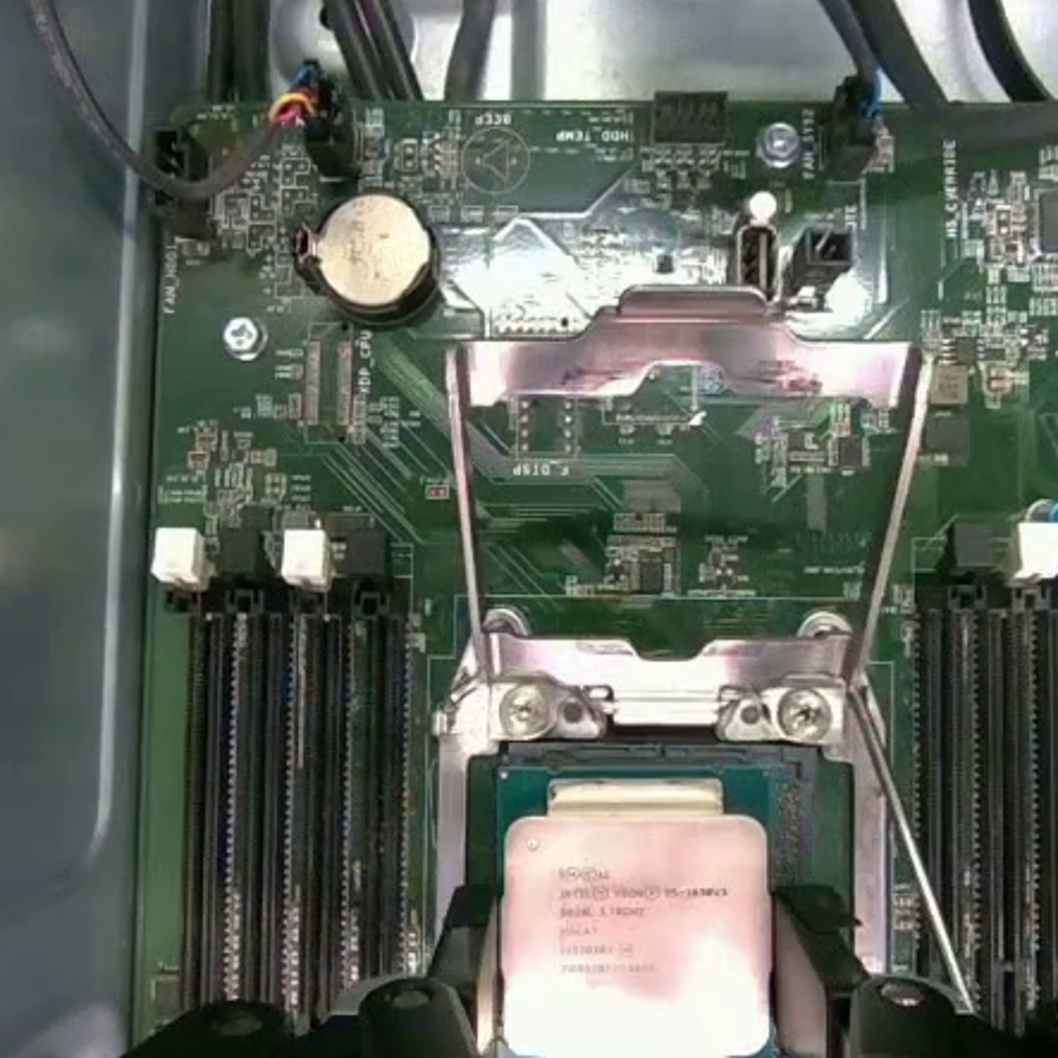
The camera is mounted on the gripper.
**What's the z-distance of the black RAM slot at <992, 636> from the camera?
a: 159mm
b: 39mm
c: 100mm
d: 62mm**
a

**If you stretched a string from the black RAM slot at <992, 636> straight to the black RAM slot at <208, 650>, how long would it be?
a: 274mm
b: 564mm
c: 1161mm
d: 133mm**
d

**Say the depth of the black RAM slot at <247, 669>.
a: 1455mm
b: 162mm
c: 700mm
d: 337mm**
b

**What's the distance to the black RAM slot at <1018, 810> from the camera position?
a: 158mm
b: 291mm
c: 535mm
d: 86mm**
a

